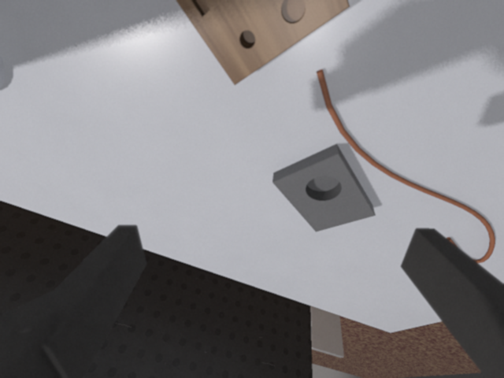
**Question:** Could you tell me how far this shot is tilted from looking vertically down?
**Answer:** 46 deg

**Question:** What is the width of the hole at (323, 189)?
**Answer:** 2.9 cm

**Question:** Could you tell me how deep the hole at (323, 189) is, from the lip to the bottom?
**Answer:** 1.2 cm

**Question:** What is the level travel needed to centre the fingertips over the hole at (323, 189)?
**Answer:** 6.8 cm

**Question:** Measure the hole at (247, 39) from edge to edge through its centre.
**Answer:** 0.8 cm

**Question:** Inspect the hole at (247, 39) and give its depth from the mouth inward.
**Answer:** 1.2 cm

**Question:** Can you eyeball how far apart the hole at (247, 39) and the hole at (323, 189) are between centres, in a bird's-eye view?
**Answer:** 12.4 cm

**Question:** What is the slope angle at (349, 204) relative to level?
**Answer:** 0 deg

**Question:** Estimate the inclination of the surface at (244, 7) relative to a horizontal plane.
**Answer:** 0 deg

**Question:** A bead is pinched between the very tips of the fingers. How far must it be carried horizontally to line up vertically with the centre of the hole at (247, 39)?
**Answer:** 5.6 cm

